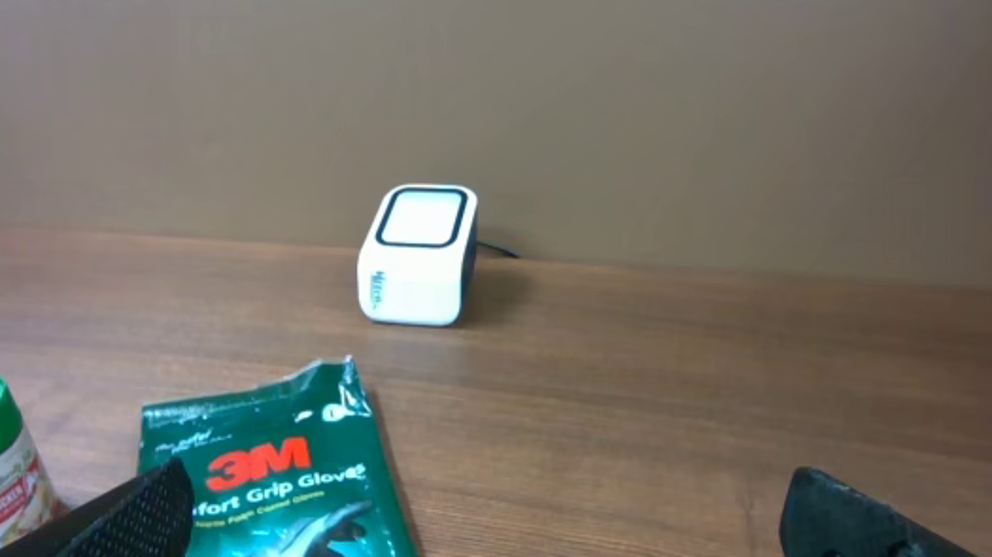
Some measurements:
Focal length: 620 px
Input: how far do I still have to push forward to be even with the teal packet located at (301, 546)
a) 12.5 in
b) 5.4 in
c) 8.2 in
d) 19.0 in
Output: b
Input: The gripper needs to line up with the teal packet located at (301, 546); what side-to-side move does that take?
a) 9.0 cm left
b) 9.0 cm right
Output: a
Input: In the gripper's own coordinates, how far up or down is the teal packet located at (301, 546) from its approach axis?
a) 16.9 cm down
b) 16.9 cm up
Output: a
